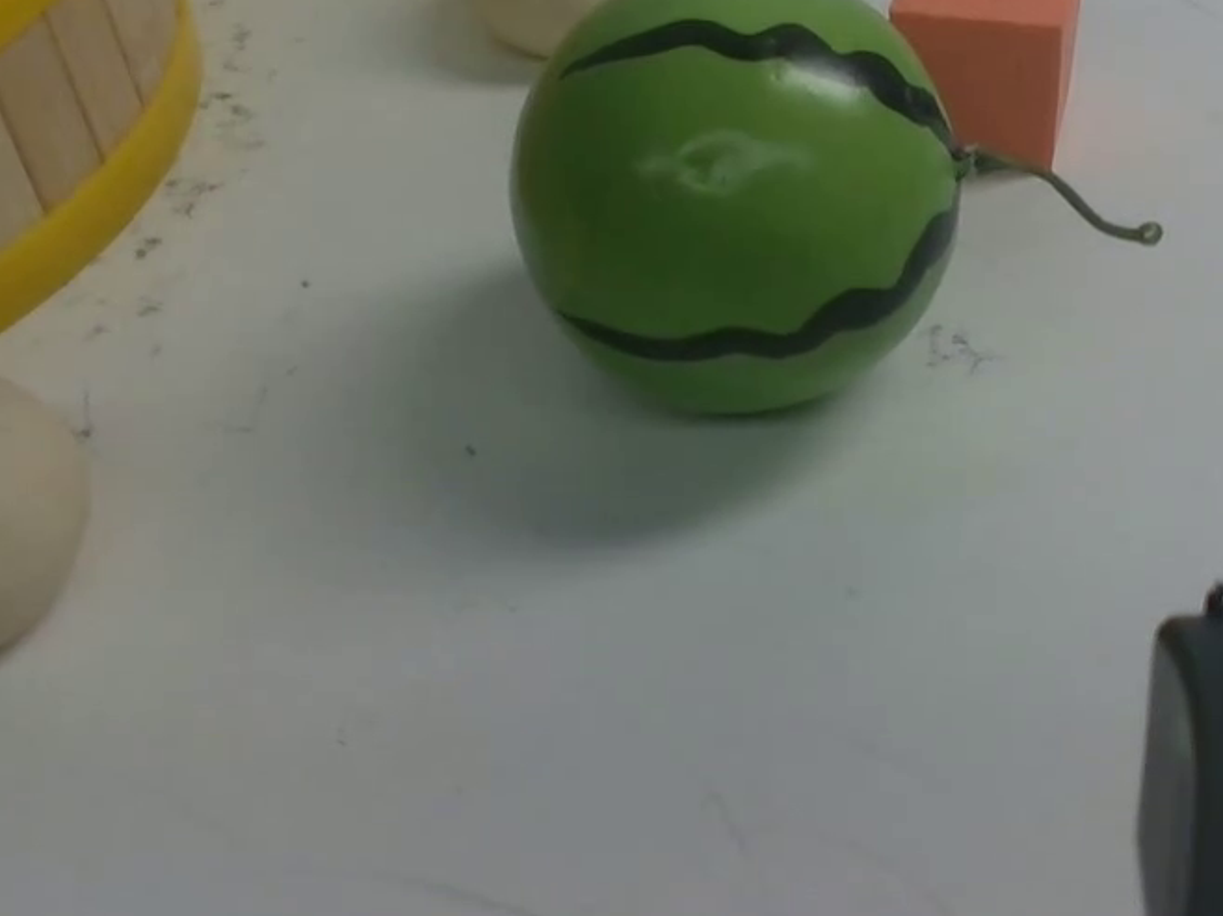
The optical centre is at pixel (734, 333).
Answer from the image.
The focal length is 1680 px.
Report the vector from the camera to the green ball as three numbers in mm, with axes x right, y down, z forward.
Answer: (0, -23, 247)
